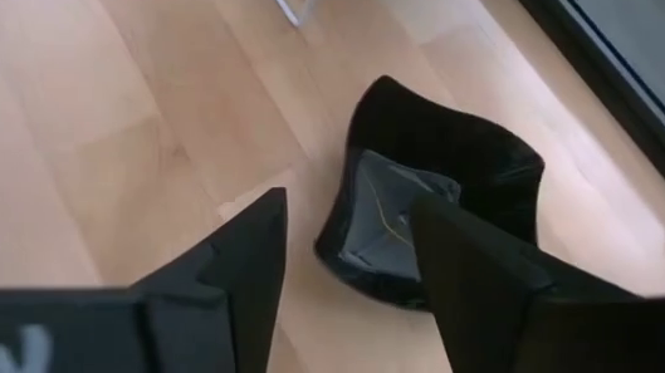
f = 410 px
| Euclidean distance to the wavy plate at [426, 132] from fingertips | 8.3 centimetres |
